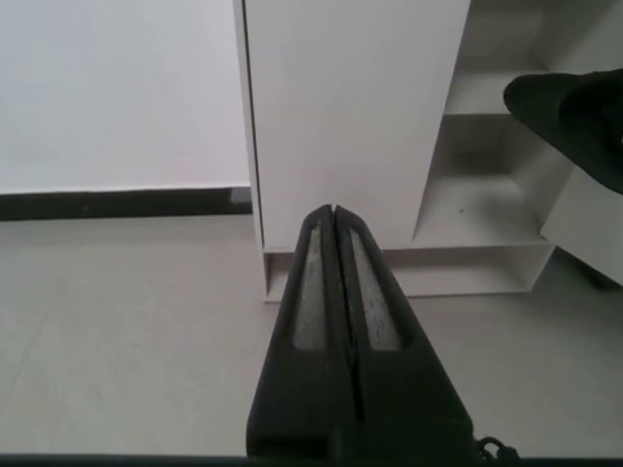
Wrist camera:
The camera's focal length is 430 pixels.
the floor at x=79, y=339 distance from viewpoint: 624 mm
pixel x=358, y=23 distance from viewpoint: 407 mm
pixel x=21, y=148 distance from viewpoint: 701 mm
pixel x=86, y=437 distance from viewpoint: 527 mm
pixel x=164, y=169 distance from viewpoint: 755 mm
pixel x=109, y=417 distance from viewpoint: 545 mm
